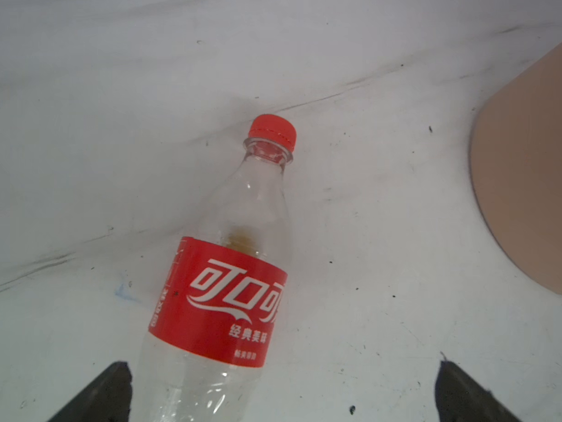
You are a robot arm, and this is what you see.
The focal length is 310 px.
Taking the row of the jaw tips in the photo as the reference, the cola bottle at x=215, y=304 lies above it.
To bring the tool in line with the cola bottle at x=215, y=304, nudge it left.
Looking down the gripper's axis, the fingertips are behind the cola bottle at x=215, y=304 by 2 in.
